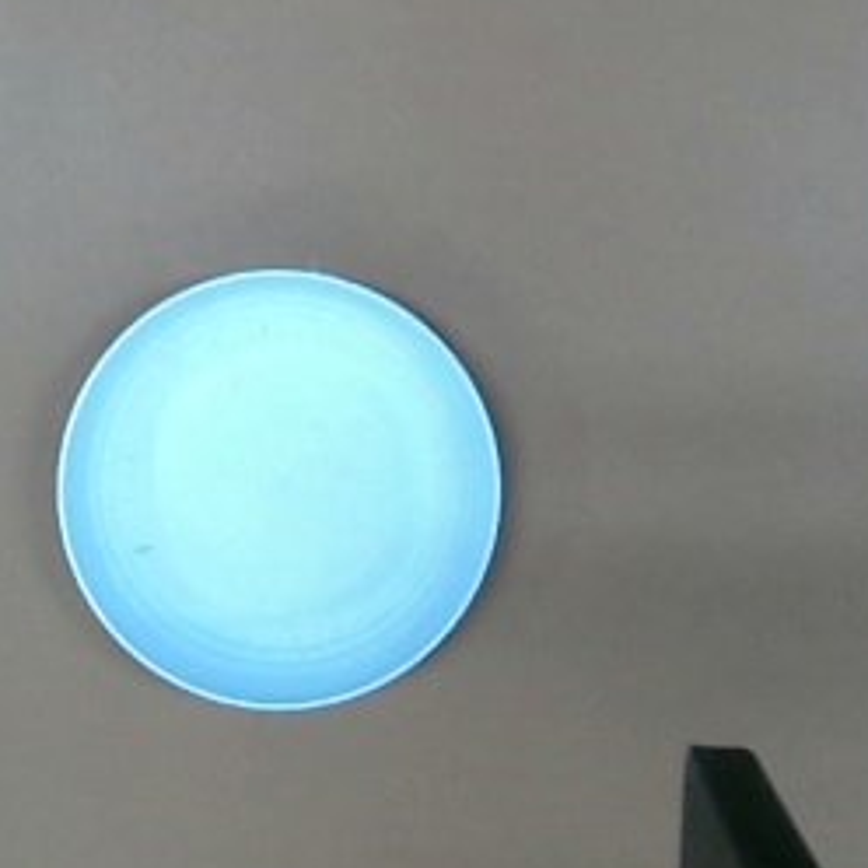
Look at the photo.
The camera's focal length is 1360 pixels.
[request] Would cropping away the right half of the photo leave the part of the blue plate at (281, 488) in it?
[reply] yes
[request] Would turning the camera right swing it away from or toward the blue plate at (281, 488)?
[reply] away from
